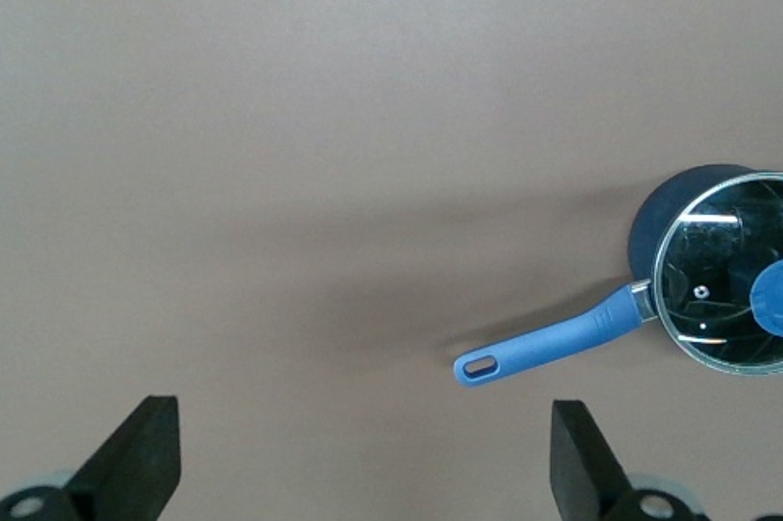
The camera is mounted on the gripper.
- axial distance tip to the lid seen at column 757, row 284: 29.4 centimetres
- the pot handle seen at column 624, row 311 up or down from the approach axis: down
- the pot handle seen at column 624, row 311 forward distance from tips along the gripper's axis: 34.6 centimetres
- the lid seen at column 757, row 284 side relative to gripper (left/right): right
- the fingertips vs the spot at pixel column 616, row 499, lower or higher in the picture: higher
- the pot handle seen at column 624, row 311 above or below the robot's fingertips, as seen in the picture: above
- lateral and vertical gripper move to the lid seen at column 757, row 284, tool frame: 26.7 centimetres to the right and 4.5 centimetres down
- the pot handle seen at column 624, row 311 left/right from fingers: 18.8 centimetres to the right
